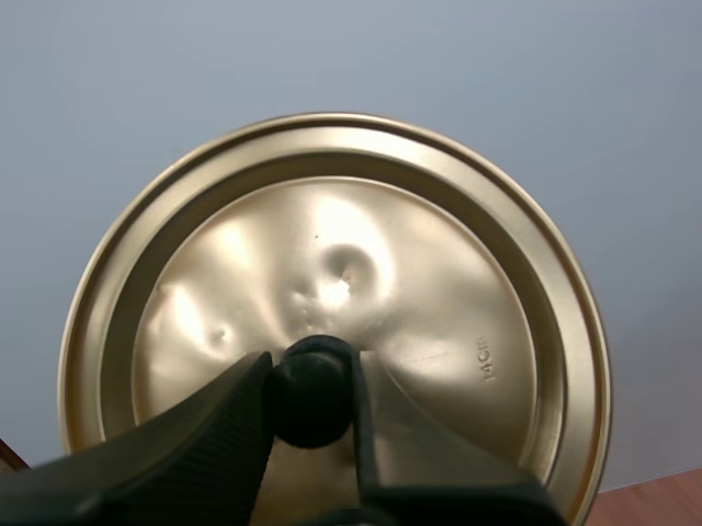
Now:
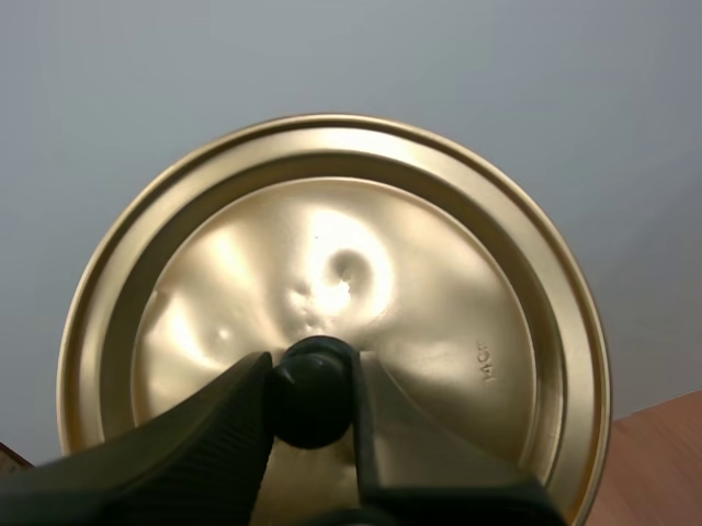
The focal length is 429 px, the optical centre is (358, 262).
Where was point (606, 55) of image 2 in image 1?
[635, 121]
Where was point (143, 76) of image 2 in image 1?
[195, 115]
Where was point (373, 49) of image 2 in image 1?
[411, 104]
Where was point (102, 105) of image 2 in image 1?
[154, 140]
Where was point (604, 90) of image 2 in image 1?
[633, 154]
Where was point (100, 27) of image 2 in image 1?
[162, 71]
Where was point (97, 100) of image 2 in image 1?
[150, 135]
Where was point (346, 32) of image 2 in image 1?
[387, 87]
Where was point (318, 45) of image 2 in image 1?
[360, 97]
